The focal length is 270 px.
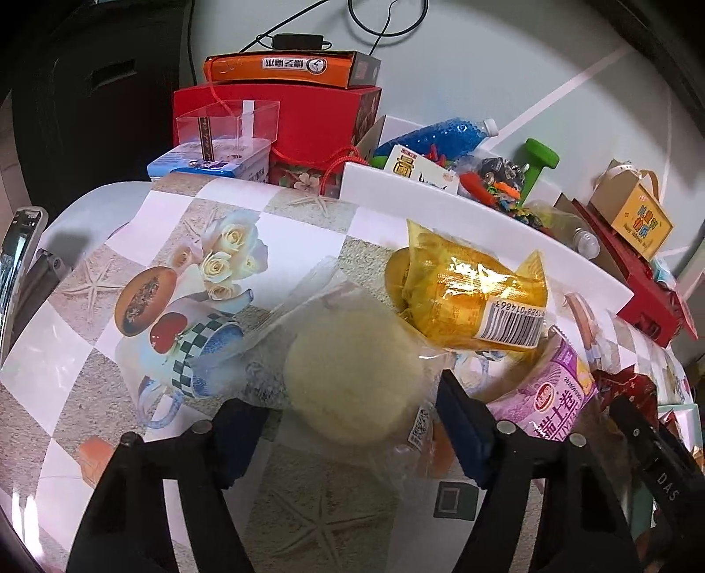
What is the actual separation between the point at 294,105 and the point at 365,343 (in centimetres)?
31.6

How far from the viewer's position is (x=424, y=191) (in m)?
0.215

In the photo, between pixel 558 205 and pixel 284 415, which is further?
pixel 558 205

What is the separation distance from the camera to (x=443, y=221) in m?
0.226

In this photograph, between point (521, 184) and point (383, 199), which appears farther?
point (521, 184)

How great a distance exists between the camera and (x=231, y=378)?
119 mm

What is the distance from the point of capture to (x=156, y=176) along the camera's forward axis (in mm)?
244

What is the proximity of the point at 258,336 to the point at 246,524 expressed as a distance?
0.308 feet

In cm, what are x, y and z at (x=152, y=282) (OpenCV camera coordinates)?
(-12.8, -1.3, 14.1)

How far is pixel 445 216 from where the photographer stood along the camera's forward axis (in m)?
0.222

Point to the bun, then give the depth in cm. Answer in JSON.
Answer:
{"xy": [353, 370], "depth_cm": 11.7}

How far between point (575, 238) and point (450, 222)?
252 mm

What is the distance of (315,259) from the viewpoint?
165 millimetres

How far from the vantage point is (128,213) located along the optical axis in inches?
7.33

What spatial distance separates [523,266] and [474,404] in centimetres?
9.6

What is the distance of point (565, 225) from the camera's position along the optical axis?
0.314 metres

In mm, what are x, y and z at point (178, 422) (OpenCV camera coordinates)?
(-81, 56, 100)

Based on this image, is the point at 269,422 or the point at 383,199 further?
the point at 383,199
